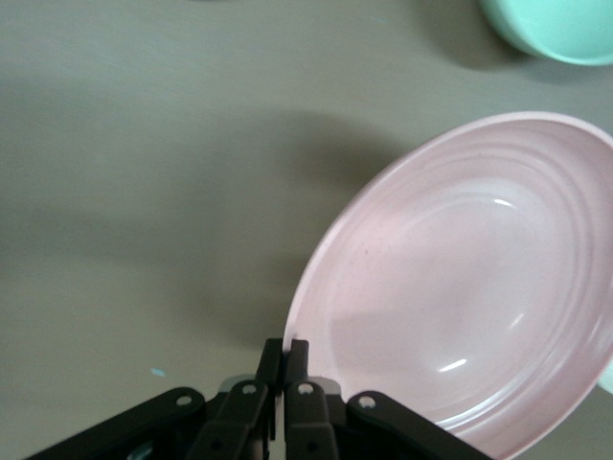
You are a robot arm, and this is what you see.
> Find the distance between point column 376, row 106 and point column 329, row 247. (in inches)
~6.2 in
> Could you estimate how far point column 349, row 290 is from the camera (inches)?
~6.7 in
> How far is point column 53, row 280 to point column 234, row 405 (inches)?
~10.6 in
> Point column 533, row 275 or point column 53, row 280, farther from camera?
Point column 53, row 280
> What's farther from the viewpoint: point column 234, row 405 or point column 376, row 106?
Point column 376, row 106
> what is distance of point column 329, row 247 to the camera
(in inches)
~6.1 in
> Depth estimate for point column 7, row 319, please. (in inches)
~12.1 in
